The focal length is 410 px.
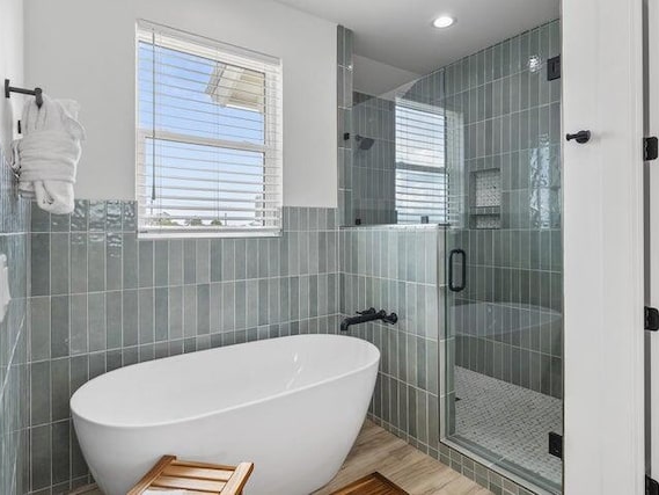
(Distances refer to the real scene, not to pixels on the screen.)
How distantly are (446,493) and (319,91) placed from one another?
2551 mm

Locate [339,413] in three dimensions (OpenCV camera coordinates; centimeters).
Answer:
(5, 78, 190)

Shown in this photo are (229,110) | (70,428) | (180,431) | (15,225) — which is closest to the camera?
(15,225)

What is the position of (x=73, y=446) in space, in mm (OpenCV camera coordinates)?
(-1273, 993, 2052)

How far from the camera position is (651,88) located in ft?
4.97

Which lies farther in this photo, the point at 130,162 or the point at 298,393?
the point at 130,162

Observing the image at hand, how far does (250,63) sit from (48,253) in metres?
1.60

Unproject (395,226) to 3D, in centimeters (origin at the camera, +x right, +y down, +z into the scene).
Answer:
(42, -13, 256)

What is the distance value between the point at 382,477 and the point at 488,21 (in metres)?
2.96

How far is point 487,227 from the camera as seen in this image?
8.03 ft

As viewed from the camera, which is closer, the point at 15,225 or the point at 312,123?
the point at 15,225

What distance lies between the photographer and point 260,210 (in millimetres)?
2628

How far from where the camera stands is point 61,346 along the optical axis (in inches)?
79.4

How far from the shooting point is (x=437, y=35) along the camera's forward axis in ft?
9.81

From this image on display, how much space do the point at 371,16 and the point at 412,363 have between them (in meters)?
2.31

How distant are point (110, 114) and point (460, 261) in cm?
206

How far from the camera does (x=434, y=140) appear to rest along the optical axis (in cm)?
278

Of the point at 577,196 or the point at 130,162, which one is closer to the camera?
the point at 577,196

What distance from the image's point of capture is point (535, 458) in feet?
6.55

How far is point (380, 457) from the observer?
2324mm

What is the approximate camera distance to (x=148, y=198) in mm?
2273

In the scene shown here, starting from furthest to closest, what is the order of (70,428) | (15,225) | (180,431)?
(70,428) > (180,431) > (15,225)

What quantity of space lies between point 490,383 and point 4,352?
2376 millimetres
